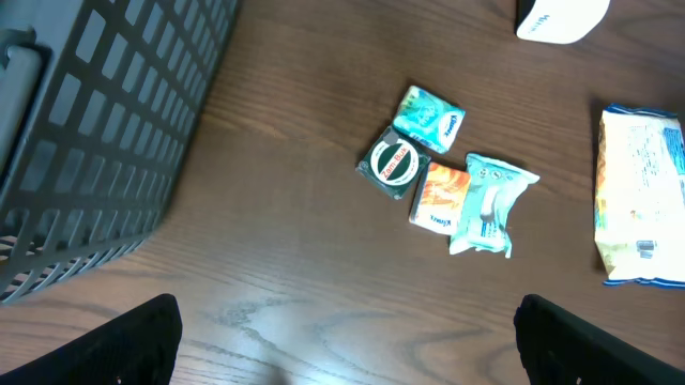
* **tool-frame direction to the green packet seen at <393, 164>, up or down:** down
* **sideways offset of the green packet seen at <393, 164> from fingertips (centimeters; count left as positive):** -5.6
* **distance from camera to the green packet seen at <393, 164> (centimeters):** 40.3
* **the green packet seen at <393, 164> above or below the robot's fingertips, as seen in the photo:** above
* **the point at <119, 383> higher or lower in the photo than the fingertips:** lower
